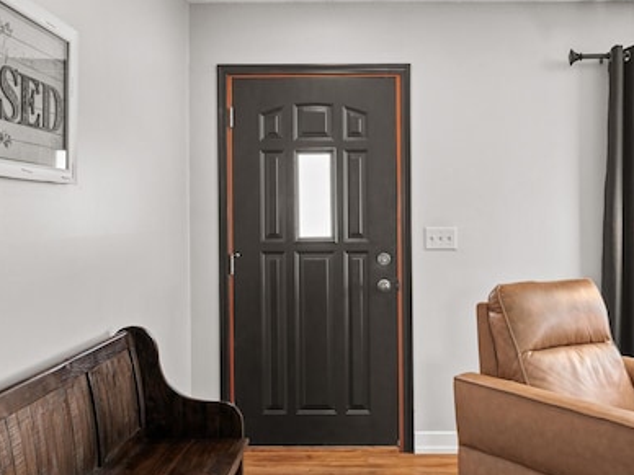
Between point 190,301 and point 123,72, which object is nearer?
point 123,72

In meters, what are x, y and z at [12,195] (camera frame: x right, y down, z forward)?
(-0.81, -0.11, 1.91)

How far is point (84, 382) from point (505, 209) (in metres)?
2.37

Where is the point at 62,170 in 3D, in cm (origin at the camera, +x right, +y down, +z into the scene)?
(-78, -21, 217)

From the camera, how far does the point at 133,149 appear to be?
289 centimetres

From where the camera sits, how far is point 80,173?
237 cm

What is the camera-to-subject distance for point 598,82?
3606 mm

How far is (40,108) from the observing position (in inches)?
80.1

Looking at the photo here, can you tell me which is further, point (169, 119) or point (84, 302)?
point (169, 119)

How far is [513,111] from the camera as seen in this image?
363 centimetres

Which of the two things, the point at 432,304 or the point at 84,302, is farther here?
the point at 432,304

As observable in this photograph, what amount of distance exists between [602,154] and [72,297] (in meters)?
2.76

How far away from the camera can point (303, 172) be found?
3702mm

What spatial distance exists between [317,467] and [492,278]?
4.41 feet

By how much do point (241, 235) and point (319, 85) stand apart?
3.01 ft

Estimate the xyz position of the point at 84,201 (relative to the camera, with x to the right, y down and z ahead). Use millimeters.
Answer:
(-785, -122, 2390)

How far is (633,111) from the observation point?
3429 mm

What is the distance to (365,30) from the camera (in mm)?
3685

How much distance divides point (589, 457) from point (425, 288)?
66.3 inches

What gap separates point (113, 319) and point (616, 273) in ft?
8.11

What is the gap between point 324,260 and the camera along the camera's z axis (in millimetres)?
3695
